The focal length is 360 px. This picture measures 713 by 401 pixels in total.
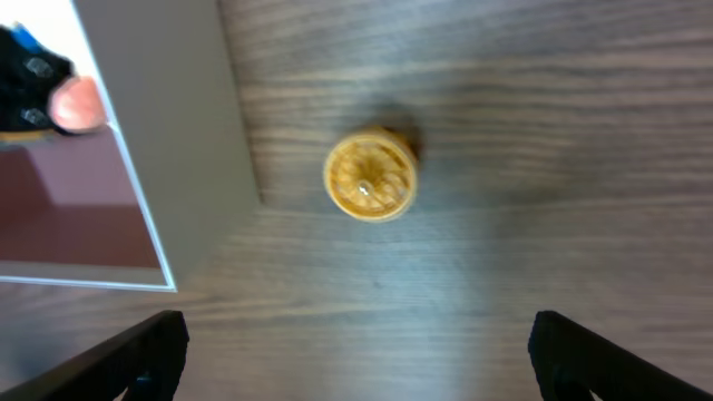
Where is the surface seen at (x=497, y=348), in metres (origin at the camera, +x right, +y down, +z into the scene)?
(0.102, 0.105, 0.254)

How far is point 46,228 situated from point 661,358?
418 mm

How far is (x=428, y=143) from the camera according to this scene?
20.6 cm

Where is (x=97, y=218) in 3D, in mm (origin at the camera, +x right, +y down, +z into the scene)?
(-184, 14, 258)

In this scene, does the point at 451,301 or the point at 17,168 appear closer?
the point at 451,301

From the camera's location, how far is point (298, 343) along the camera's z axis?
299 mm

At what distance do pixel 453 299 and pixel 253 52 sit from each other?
20.2 cm

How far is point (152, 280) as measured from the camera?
17.0cm

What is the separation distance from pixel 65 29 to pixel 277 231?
157 millimetres

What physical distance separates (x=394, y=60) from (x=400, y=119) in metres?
0.032

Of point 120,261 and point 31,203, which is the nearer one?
point 120,261

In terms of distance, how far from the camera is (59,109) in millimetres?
170

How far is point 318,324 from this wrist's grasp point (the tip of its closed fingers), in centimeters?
20.3

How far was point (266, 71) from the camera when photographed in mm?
211

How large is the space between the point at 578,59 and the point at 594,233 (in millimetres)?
97

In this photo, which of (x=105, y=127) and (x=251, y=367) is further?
(x=251, y=367)

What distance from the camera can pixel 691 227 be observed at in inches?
7.57

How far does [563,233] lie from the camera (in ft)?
0.687

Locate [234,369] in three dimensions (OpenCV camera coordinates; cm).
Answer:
(-11.0, 15.8, 33.3)

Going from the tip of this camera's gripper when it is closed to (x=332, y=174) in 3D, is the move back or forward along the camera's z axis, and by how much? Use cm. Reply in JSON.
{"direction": "forward", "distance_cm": 10.6}

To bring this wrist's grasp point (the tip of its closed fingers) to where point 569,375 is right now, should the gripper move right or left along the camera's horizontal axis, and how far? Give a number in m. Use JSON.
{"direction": "right", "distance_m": 0.048}

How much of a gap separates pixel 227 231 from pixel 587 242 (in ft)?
0.683

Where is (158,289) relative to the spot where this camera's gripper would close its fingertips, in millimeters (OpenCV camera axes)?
(-91, 7, 74)

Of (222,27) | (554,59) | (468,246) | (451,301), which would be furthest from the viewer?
(451,301)

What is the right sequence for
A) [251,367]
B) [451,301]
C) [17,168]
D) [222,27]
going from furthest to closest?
[251,367] > [17,168] > [451,301] > [222,27]

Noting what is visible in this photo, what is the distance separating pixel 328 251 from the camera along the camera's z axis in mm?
253

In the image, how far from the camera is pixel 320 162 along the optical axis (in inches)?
8.93
